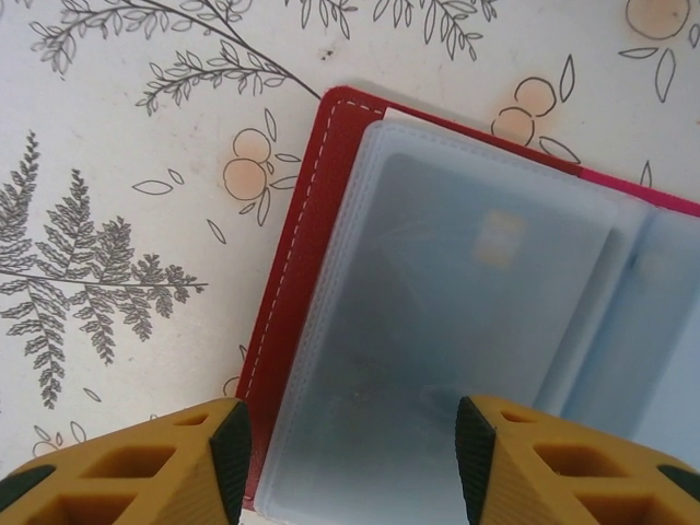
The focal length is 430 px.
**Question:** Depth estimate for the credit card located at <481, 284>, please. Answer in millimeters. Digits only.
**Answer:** 93

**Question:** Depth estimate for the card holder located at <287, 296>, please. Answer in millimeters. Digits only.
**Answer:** 100

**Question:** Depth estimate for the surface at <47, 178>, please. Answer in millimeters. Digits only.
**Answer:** 102

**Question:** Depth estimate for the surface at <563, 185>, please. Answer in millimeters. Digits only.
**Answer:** 91

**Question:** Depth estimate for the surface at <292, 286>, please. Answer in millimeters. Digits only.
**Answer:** 99

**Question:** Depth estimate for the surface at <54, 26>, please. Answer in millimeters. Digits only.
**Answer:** 96

